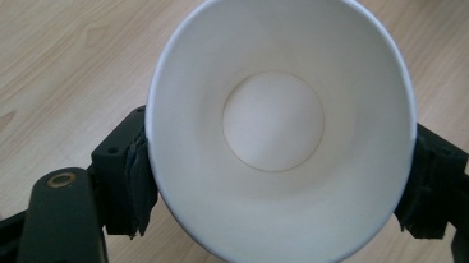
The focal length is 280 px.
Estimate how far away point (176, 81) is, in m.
0.087
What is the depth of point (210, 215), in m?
0.084
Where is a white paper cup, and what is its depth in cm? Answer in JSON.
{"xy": [281, 112], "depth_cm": 13.3}
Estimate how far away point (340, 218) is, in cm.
8.2
